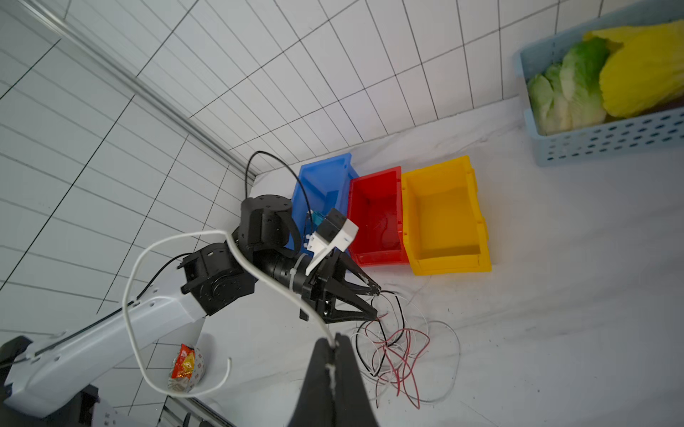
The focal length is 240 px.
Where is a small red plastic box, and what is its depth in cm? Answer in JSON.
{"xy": [369, 209], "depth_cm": 57.9}
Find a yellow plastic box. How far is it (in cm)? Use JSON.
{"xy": [445, 227], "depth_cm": 46.1}
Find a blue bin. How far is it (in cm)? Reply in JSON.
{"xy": [326, 177], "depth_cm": 63.1}
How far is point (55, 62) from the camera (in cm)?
59.1
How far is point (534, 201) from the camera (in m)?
0.398
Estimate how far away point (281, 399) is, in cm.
50.3
